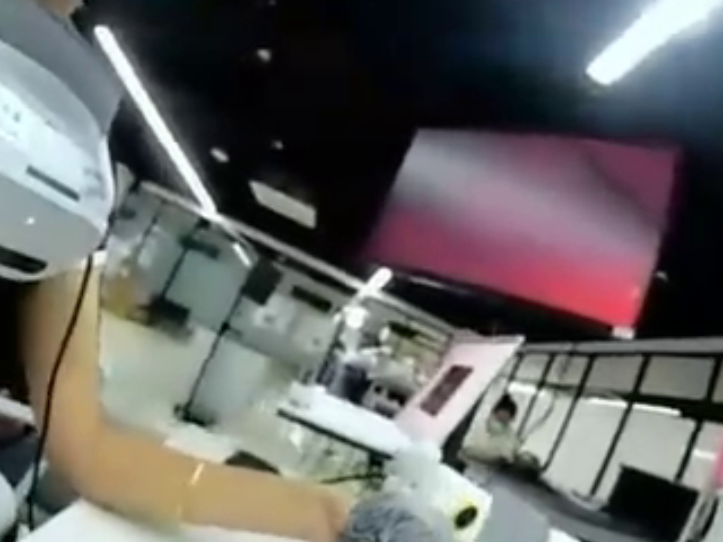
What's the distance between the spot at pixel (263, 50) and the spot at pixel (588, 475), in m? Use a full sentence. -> Measured in 3D, the distance from the spot at pixel (263, 50) to the spot at pixel (588, 475) is 4.70m.
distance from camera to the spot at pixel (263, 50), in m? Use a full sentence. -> As far as I can tell, the spot at pixel (263, 50) is 2.95m from the camera.
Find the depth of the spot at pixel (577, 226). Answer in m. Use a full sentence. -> The depth of the spot at pixel (577, 226) is 0.75m.
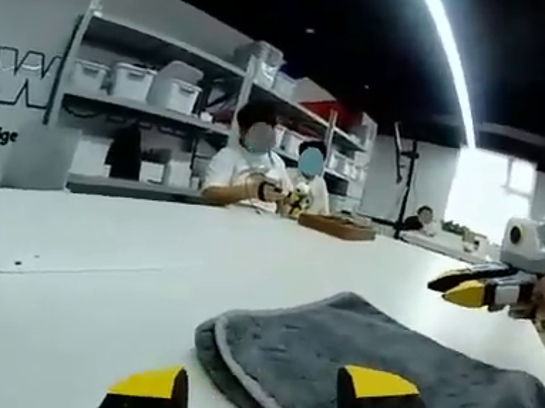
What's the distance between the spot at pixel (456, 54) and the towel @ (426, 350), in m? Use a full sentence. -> Measured in 3D, the distance from the spot at pixel (456, 54) to the towel @ (426, 350) is 2.96m.
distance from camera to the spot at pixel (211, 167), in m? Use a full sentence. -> As far as I can tell, the spot at pixel (211, 167) is 1.53m from the camera.
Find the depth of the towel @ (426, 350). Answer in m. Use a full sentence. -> The depth of the towel @ (426, 350) is 0.25m.
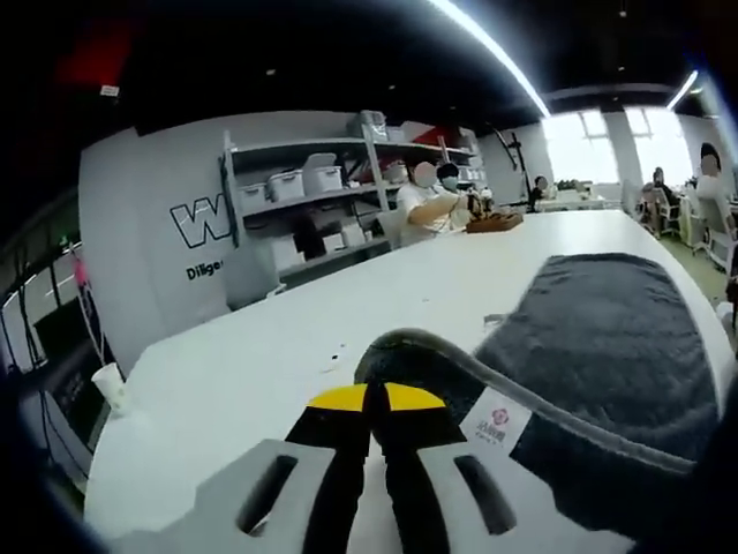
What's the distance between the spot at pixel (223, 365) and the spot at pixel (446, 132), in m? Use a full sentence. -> Measured in 3D, the distance from the spot at pixel (223, 365) to the spot at pixel (446, 132) is 5.17m.
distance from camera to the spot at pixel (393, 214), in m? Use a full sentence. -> As far as I can tell, the spot at pixel (393, 214) is 1.54m from the camera.
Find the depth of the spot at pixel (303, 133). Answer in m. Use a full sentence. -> The depth of the spot at pixel (303, 133) is 2.56m.
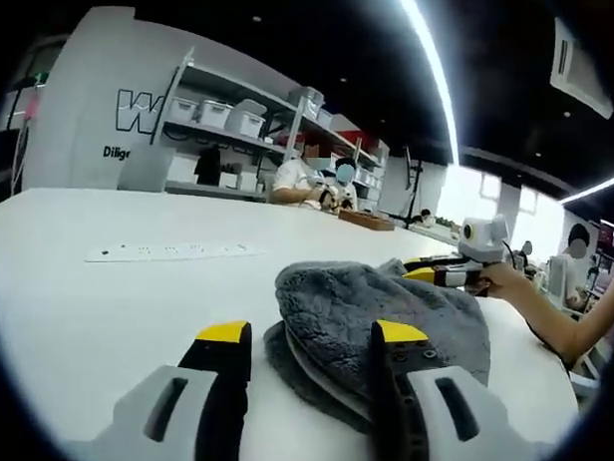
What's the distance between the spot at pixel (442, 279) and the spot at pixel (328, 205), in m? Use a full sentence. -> Measured in 3D, the distance from the spot at pixel (442, 279) to the spot at pixel (328, 205) is 1.15m.
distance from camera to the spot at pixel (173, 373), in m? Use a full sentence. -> As far as I can tell, the spot at pixel (173, 373) is 0.05m from the camera.
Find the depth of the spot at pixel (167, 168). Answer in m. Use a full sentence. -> The depth of the spot at pixel (167, 168) is 1.23m.
